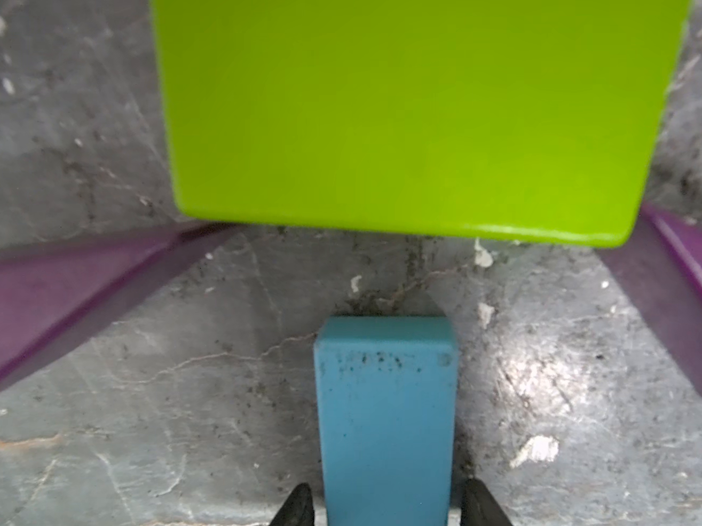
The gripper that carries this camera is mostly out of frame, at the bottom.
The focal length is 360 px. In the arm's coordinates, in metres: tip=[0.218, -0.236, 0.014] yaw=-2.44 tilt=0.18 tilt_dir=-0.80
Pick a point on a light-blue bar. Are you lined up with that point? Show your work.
Light-blue bar: pixel (385, 443)
Going straight down, the gripper lands at: (386, 507)
Offset right in the picture ≈ 0.000 m
Offset up in the picture ≈ 0.029 m
Picture right, in the arm's axes = (cos(yaw), sin(yaw)) = (cos(-2.44), sin(-2.44)) = (-0.764, -0.645)
Picture up, in the arm's axes = (-sin(yaw), cos(yaw)) = (0.645, -0.764)
Move = offset right × picture right + offset up × picture up = 0.000 × (-0.764, -0.645) + 0.029 × (0.645, -0.764) = (0.019, -0.022) m
Goal = tip + move = (0.218, -0.236) + (0.019, -0.022) = (0.237, -0.258) m
Length of the move = √(0.019² + (-0.022)²) = 0.029 m
Lined up (within 0.02 m)? 0.029 ≥ 0.02, so no
